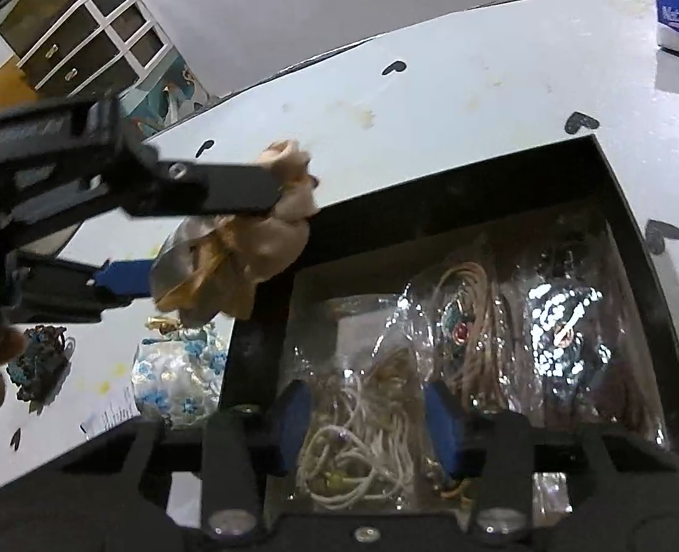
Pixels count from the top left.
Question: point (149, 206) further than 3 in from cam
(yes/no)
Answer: Yes

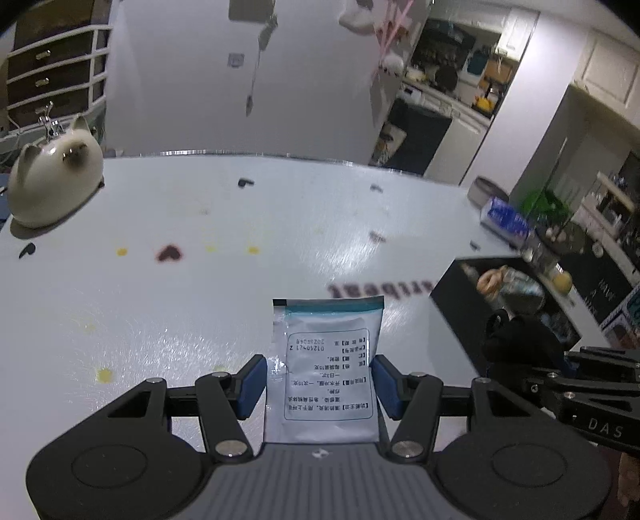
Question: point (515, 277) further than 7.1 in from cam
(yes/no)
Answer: Yes

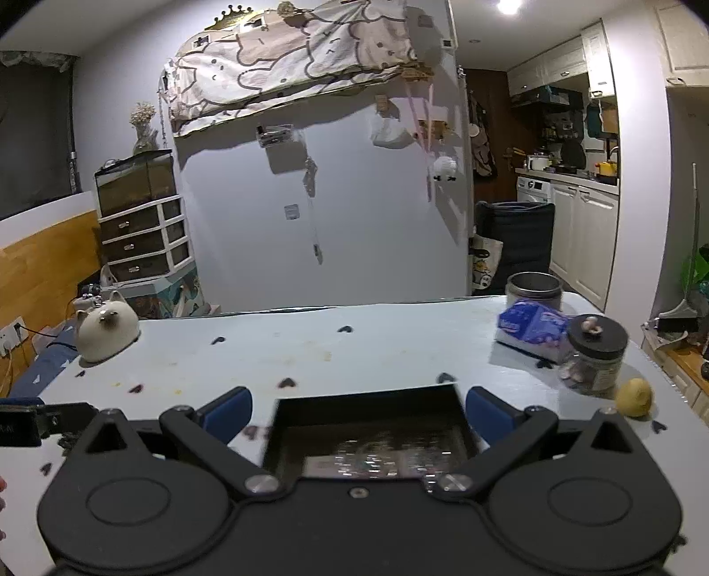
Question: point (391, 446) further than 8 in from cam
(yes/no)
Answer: Yes

